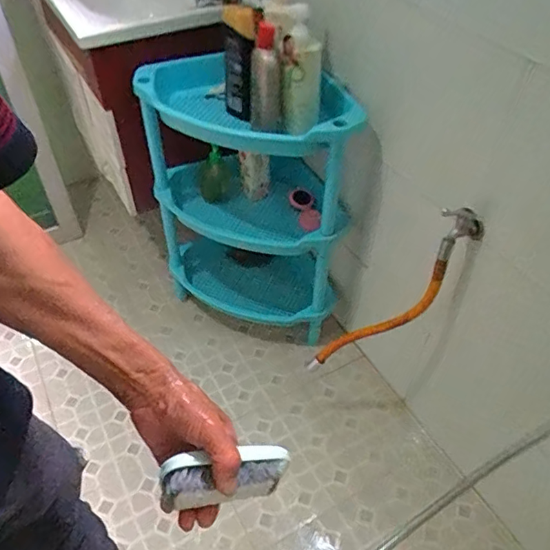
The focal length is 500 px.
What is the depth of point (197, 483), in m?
0.44
